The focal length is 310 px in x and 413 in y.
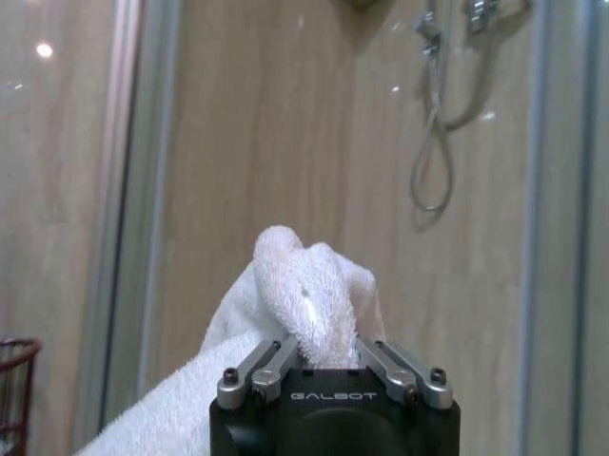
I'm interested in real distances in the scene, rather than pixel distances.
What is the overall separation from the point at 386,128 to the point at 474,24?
34.8cm

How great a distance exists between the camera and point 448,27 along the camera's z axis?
990 millimetres

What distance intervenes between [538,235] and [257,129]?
2.743 ft

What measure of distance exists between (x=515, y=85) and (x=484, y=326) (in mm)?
497

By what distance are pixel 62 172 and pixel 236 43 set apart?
0.57 m

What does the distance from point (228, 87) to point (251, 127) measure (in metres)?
0.12

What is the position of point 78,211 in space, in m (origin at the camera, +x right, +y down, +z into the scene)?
(-0.568, -0.040, 0.761)

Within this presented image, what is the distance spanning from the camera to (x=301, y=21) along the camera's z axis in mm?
1149

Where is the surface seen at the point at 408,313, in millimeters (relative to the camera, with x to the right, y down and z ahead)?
(318, 189, 966)

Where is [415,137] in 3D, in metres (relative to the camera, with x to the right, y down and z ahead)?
(0.364, -0.242, 1.038)

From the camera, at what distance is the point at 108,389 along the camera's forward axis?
2.489ft

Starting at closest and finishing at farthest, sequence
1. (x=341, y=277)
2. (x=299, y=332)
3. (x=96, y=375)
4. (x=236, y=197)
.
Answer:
(x=299, y=332), (x=341, y=277), (x=96, y=375), (x=236, y=197)

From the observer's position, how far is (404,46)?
3.646 ft

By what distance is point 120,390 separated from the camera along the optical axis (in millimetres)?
784

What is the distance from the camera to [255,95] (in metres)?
1.04

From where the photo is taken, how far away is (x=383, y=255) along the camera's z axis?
1.06 m

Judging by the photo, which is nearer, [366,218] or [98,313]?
[98,313]

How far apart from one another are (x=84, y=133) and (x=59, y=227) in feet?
0.60

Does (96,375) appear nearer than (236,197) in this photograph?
Yes

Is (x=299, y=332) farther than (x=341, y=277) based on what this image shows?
No

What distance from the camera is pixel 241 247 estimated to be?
1011mm

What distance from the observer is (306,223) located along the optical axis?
3.830ft

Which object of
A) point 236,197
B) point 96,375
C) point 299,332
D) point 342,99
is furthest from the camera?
point 342,99
